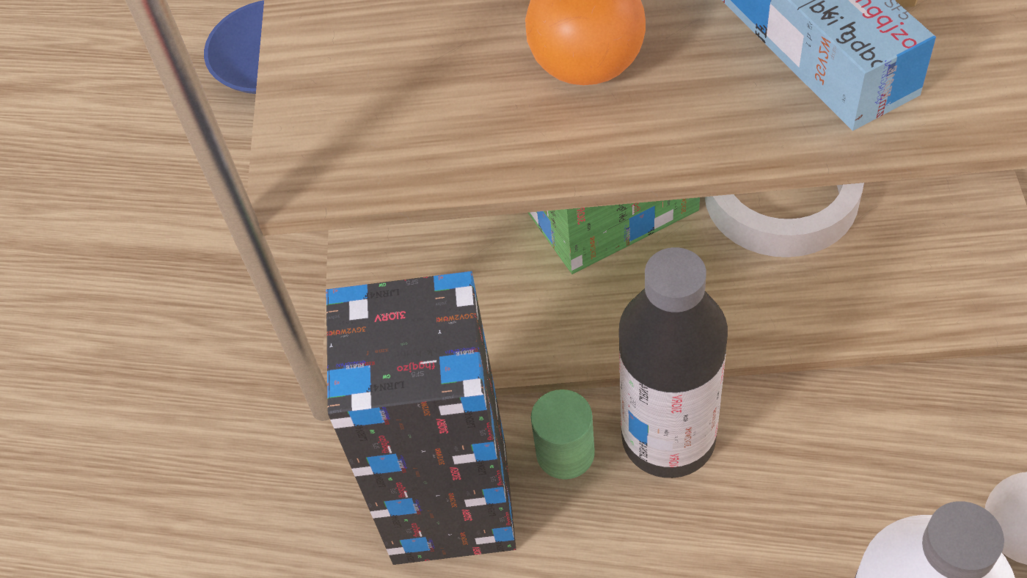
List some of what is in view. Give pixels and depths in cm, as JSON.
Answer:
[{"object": "box", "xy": [420, 415], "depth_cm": 58.8}, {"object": "cylinder", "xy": [563, 433], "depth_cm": 71.8}]

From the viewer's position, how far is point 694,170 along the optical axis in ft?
2.064

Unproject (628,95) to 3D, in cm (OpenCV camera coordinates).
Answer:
(6.0, -10.1, 66.0)

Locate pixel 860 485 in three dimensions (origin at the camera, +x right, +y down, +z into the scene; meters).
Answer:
(0.202, 0.114, 0.736)

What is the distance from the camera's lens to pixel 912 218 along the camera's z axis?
82.7cm

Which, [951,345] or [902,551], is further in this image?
[951,345]

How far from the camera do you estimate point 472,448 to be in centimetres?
62.1

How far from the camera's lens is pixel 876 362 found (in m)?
0.777

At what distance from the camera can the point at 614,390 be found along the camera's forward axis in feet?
2.574

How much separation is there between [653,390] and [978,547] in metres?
0.198

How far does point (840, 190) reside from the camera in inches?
32.93

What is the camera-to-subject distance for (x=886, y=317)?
0.786m

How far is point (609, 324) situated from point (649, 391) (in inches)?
5.36

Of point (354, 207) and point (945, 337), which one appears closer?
point (354, 207)

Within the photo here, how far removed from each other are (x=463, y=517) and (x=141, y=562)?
0.205 meters

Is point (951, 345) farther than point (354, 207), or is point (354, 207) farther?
point (951, 345)

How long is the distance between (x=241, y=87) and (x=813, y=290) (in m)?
0.434

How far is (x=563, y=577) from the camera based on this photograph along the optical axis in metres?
0.720
